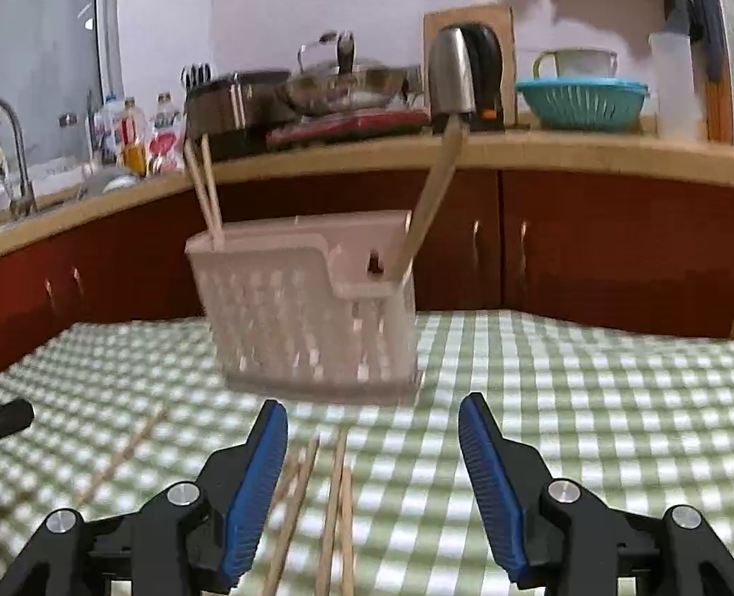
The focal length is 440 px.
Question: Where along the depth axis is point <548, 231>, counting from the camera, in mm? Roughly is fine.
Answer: 561 mm

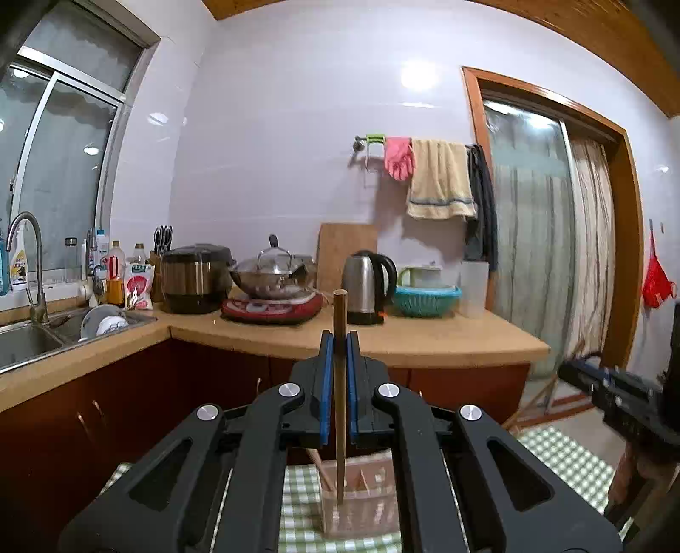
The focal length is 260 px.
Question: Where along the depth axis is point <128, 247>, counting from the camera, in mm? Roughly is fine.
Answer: 998 mm

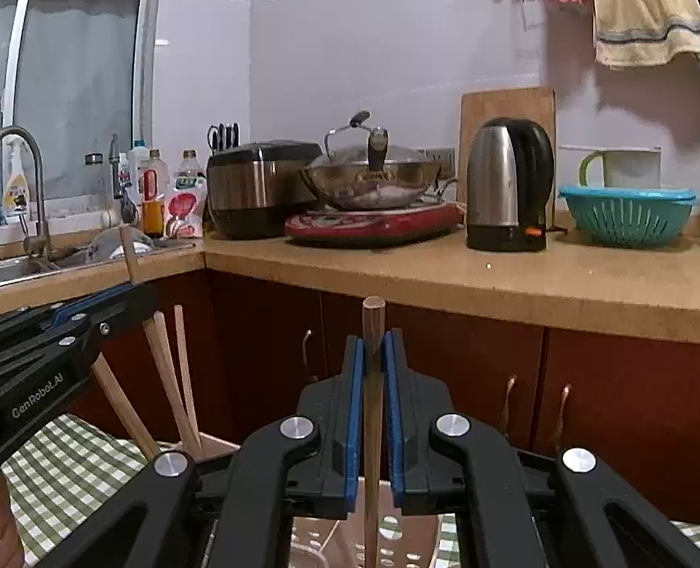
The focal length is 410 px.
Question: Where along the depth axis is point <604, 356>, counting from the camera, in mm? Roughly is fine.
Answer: 396 mm

